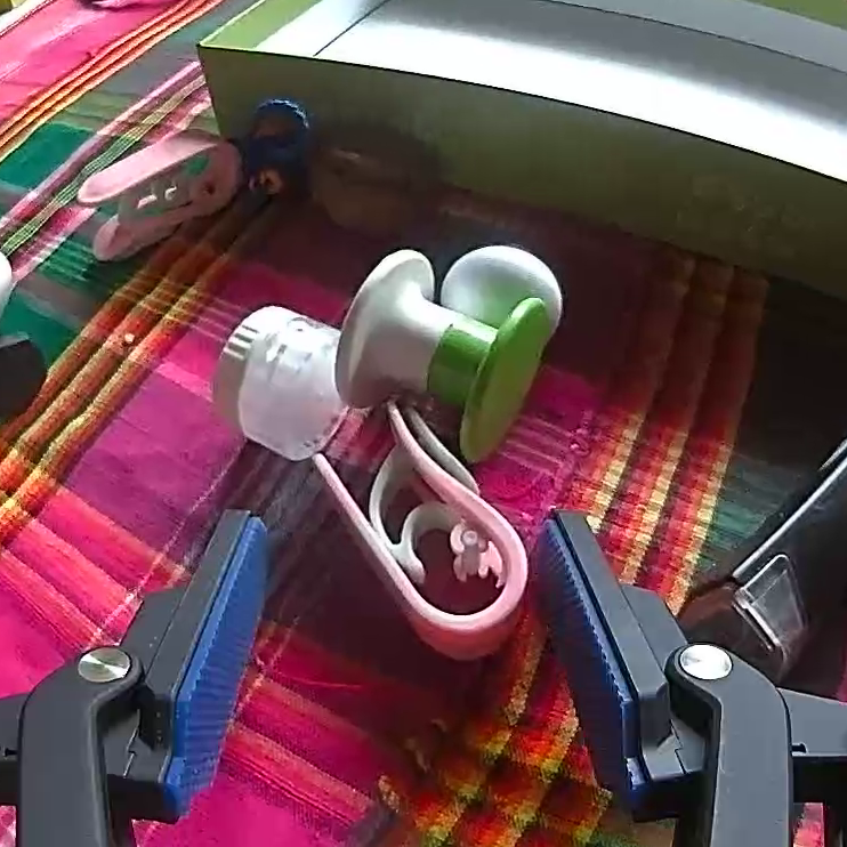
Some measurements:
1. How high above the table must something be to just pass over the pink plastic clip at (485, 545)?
1.8cm
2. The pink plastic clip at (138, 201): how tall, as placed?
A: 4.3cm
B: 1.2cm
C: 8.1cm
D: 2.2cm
D
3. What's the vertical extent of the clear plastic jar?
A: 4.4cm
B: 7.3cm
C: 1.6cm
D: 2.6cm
D
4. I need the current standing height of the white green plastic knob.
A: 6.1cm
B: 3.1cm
B
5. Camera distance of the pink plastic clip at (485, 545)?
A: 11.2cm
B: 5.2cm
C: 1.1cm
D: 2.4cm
A
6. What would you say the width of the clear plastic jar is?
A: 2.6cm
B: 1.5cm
A
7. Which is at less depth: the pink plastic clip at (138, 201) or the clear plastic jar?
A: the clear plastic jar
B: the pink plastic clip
A
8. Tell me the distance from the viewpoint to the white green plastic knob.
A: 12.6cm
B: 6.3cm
A
